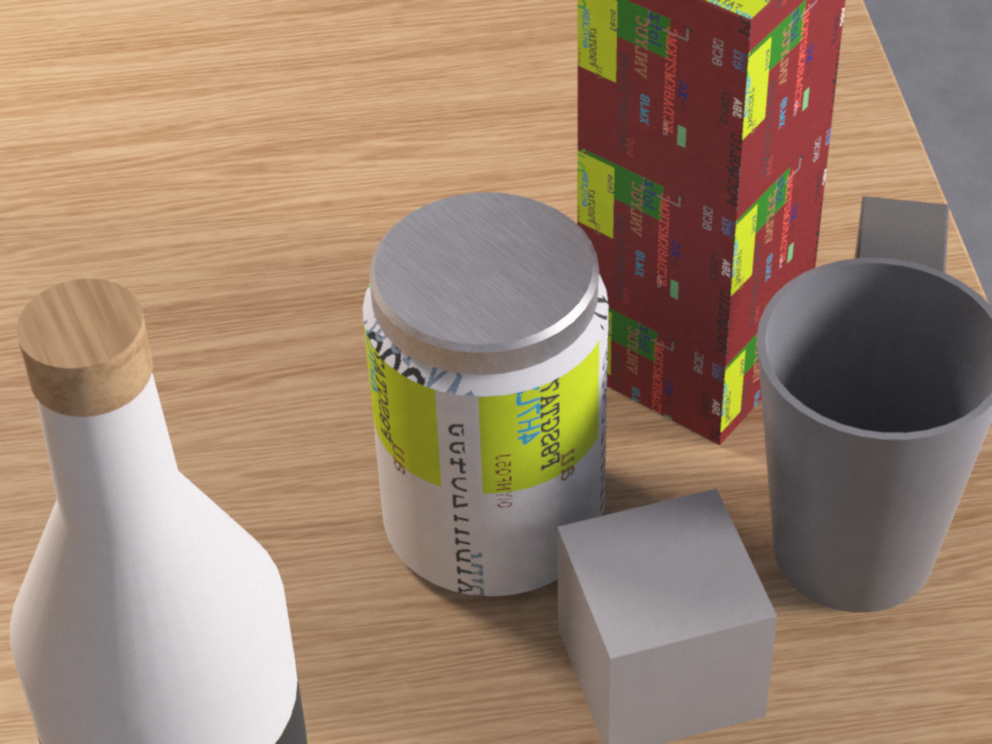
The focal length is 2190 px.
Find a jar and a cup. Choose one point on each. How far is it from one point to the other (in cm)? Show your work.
Jar: pixel (487, 388), depth ≈ 75.1 cm
Cup: pixel (878, 377), depth ≈ 83.1 cm
Difference across the image ≈ 14.8 cm
Depth difference = 83.1 − 75.1 = 8.0 cm
Straight-line distance = √(difference across the image² + depth difference²) = √(14.8² + 8.0²) = 16.8 cm
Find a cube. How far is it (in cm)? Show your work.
Location: (665, 620)
Edge pixels: (639, 508), (695, 734)
Apparent size = √((695 − 639)² + (734 − 508)²) = 233 px
Physical size ≈ 8.4 cm
Depth = focal length × physical size / apparent size = 2190 × 8.4 / 233 = 79.0 cm
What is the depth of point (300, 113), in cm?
104.0
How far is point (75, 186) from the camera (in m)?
1.008
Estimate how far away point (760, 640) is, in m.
0.763
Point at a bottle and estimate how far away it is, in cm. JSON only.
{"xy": [137, 558], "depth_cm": 56.1}
